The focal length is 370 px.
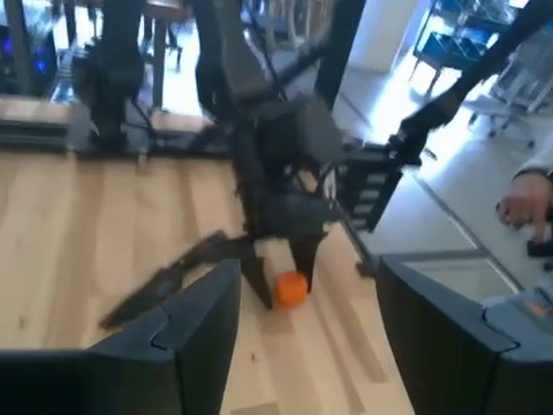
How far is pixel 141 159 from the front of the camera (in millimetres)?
642

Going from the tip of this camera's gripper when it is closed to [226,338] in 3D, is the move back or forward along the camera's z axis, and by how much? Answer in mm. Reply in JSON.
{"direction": "back", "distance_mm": 24}

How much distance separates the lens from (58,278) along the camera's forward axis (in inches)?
16.83

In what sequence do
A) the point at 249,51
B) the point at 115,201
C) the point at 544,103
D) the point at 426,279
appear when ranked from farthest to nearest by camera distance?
the point at 544,103 > the point at 115,201 > the point at 249,51 > the point at 426,279

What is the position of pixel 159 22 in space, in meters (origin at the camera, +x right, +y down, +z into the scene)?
(-0.512, -0.810, 1.641)

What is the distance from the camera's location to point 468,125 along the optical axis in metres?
4.172

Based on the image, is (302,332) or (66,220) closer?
(302,332)

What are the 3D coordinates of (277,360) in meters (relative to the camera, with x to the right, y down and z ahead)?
(0.001, 0.166, 0.402)

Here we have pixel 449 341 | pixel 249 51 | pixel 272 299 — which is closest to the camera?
pixel 449 341

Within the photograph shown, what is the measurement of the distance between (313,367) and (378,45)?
4.455 meters

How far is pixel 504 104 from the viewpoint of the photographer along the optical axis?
4179 millimetres

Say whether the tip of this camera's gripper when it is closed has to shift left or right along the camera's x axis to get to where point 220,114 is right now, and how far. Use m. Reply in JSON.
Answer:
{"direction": "left", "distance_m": 0.071}

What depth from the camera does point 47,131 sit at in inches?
24.96

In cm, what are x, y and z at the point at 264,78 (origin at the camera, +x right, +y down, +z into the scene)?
(-1.3, -14.3, 41.9)

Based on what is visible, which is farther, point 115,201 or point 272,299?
point 115,201

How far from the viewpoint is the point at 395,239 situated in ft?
7.250

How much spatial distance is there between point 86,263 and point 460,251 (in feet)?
7.378

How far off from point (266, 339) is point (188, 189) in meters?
0.296

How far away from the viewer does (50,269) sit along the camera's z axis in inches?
17.14

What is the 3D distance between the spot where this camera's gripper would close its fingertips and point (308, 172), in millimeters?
294

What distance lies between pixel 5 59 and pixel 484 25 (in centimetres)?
418.3

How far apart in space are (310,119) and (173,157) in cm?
38.1

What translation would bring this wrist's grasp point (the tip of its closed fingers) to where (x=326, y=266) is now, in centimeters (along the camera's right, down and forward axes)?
(6.1, 6.5, 42.7)

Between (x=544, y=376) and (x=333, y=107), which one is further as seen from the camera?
(x=333, y=107)

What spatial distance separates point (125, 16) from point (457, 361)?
22.23 inches

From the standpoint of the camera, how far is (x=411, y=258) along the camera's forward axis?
6.855 ft

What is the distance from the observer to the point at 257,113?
400 mm
